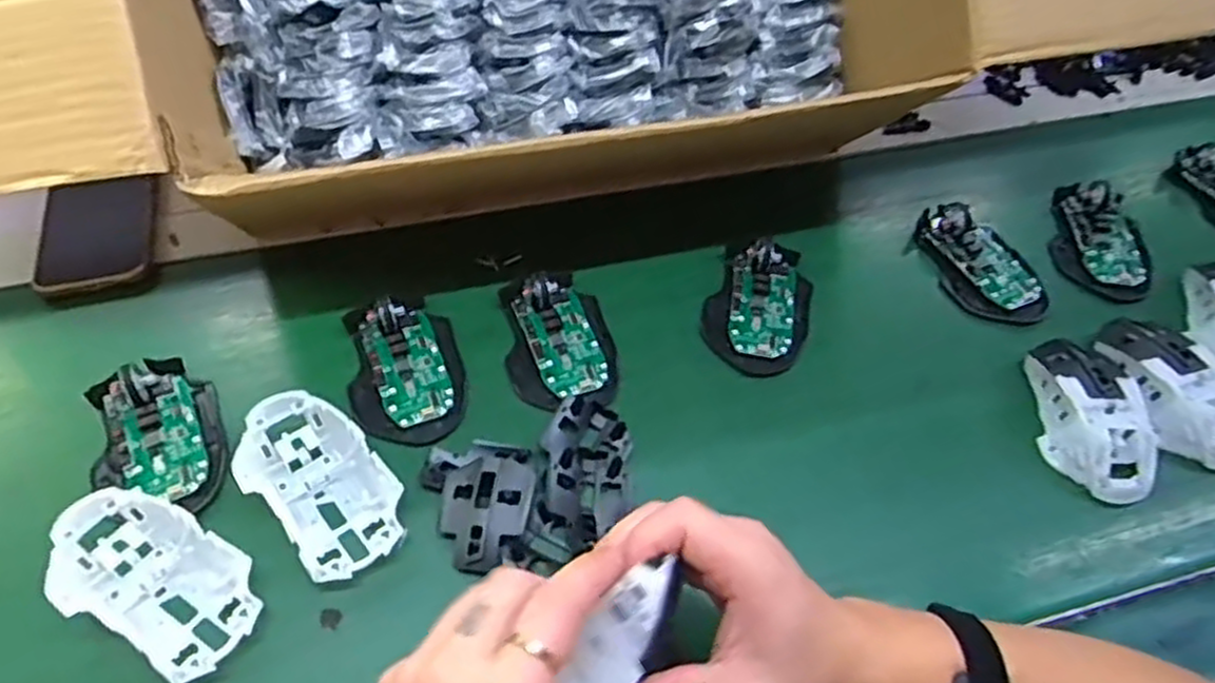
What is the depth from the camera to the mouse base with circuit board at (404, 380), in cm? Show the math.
Edge pixels: (404, 297), (404, 445)
Physical size parallel to the image plane ≈ 9.8 cm
Apparent size = 445 − 297 = 148 px
Focal length ≈ 780 px
Depth = focal length × physical size ÷ apparent size = 780 × 9.8 ÷ 148 = 51.6 cm
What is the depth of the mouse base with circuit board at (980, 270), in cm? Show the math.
Edge pixels: (921, 214), (1037, 322)
Physical size parallel to the image plane ≈ 12.4 cm
Apparent size = √((1037 − 921)² + (322 − 214)²) = 158 px
Depth = focal length × physical size ÷ apparent size = 780 × 12.4 ÷ 158 = 61.2 cm
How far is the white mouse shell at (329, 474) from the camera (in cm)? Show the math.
Edge pixels: (255, 405), (379, 559)
Physical size parallel to the image plane ≈ 11.6 cm
Apparent size = √((379 − 255)² + (559 − 405)²) = 198 px
Depth = focal length × physical size ÷ apparent size = 780 × 11.6 ÷ 198 = 45.7 cm
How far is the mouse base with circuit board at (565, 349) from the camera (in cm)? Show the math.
Edge pixels: (553, 271), (553, 411)
Physical size parallel to the image plane ≈ 9.7 cm
Apparent size = 411 − 271 = 140 px
Depth = focal length × physical size ÷ apparent size = 780 × 9.7 ÷ 140 = 54.0 cm
